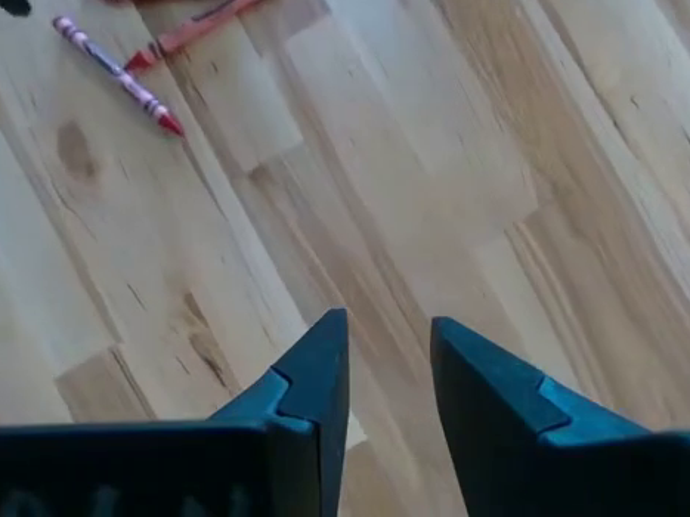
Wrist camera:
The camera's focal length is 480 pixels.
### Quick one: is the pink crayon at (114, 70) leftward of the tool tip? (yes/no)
yes

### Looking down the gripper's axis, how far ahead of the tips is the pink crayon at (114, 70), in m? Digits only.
0.166

